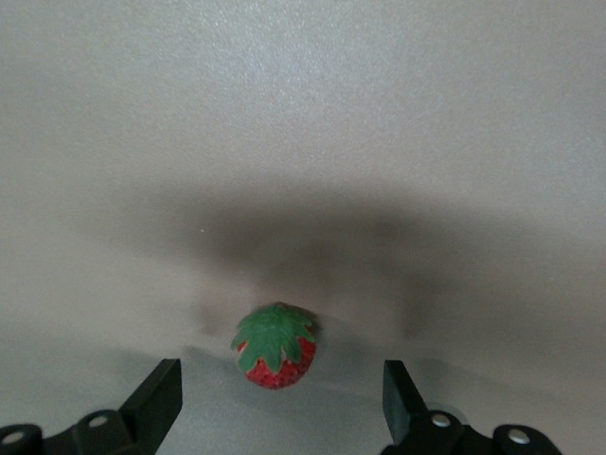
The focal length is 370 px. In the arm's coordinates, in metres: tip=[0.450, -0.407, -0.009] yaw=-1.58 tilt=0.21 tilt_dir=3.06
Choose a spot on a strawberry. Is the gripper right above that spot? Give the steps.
Strawberry: at (275, 341)
Where the gripper would land: (282, 370)
Offset right in the picture ≈ 0.000 m
Offset up in the picture ≈ 0.029 m
Picture right, in the arm's axes = (cos(yaw), sin(yaw)) = (cos(-1.58), sin(-1.58)) = (-0.009, -1.000)
Picture up, in the arm's axes = (-sin(yaw), cos(yaw)) = (1.000, -0.009)
Move = offset right × picture right + offset up × picture up = 0.000 × (-0.009, -1.000) + 0.029 × (1.000, -0.009) = (0.029, 0.000) m
Goal = tip + move = (0.450, -0.407) + (0.029, 0.000) = (0.479, -0.407) m
Distance to move = √(0.029² + 0.000²) = 0.029 m
Lined up (within 0.02 m)? 0.029 ≥ 0.02, so no
